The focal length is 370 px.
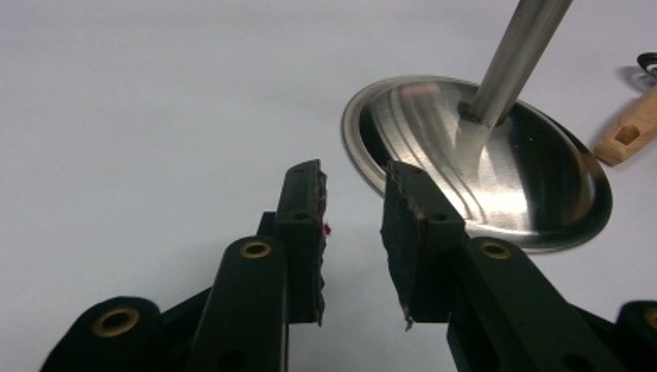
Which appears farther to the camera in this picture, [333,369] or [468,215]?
[468,215]

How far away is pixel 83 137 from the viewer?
173mm

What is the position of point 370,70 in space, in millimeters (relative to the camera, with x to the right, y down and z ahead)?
(30, -82, 260)

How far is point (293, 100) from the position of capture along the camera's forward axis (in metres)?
0.219

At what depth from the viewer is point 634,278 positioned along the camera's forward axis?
15.8 cm

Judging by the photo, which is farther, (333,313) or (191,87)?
(191,87)

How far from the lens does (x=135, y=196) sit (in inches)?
5.97

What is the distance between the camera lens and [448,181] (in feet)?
0.593

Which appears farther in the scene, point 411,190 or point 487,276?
point 411,190

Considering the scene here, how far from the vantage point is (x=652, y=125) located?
22.3 centimetres

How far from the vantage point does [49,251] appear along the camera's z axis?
12.9cm

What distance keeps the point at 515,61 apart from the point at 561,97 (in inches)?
5.13

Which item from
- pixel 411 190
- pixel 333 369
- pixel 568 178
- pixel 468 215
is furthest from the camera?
pixel 568 178

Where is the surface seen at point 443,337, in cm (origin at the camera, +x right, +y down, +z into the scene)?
(3.9, 5.2, 12.7)

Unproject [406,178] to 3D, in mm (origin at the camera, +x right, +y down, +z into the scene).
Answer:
(20, -2, 95)

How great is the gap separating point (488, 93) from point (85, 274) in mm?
192

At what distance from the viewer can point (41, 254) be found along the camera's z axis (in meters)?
0.128

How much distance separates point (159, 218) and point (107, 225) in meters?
0.019

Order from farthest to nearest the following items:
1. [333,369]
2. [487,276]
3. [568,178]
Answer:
[568,178] → [333,369] → [487,276]

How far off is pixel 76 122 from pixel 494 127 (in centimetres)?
21.5

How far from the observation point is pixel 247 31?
0.279 meters

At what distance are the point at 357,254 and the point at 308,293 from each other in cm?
7.2

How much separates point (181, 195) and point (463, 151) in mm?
143
